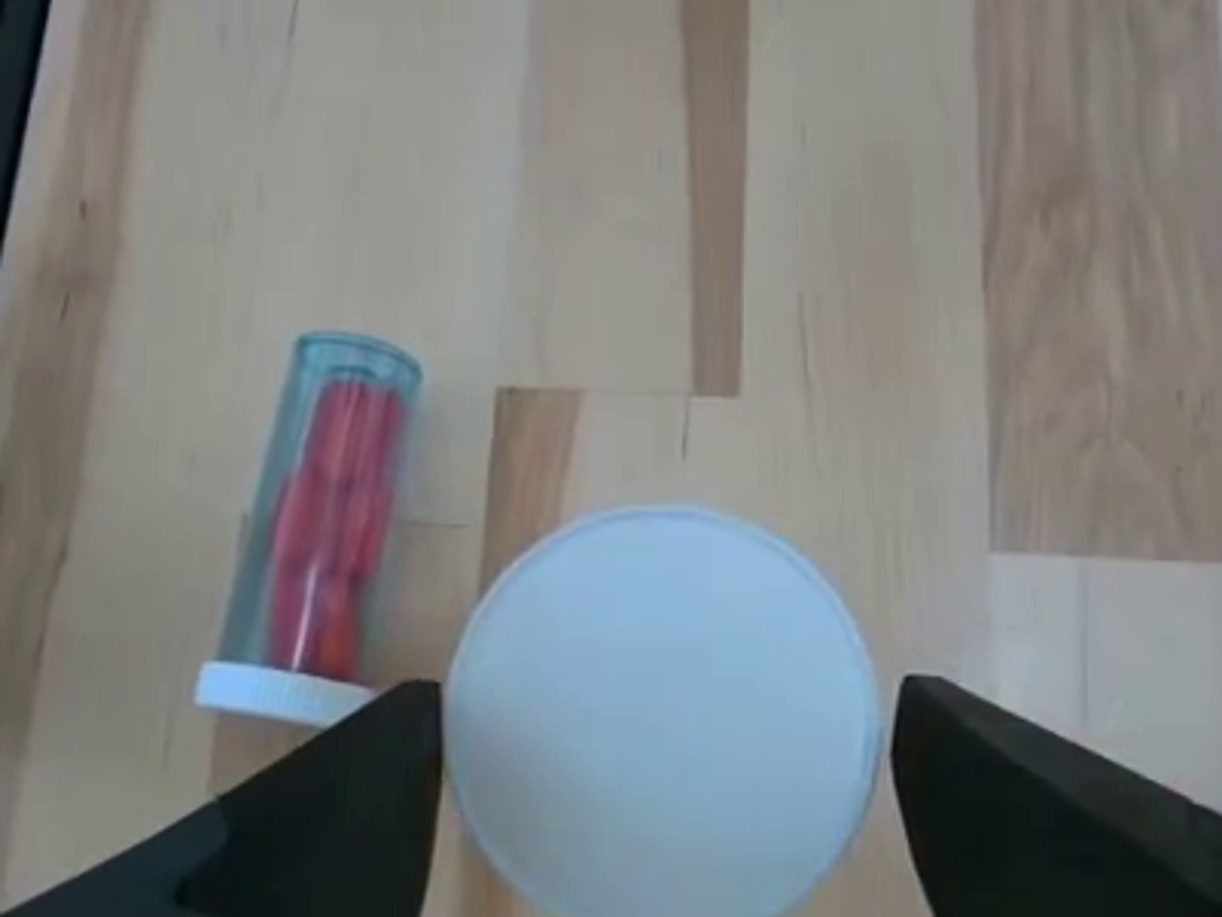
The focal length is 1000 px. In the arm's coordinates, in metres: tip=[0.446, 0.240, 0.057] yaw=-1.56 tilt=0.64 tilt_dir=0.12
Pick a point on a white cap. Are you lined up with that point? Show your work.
White cap: pixel (656, 726)
Where the gripper would land if lowered straight down: (674, 720)
Gap right in the picture ≈ -0.002 m
Gap up in the picture ≈ -0.001 m
Picture right, in the arm's axes = (cos(yaw), sin(yaw)) = (cos(-1.56), sin(-1.56)) = (0.011, -1.000)
Picture up, in the arm's axes = (-sin(yaw), cos(yaw)) = (1.000, 0.011)
Move = gap right * picture right + gap up * picture up = -0.002 * (0.011, -1.000) + (-0.001) * (1.000, 0.011) = (-0.001, 0.002) m
Target = tip + move = (0.446, 0.240) + (-0.001, 0.002) = (0.445, 0.242) m
Length of the move = sqrt((-0.001)^2 + 0.002^2) = 0.002 m
Lined up (within 0.02 m)? 0.002 < 0.02, so yes
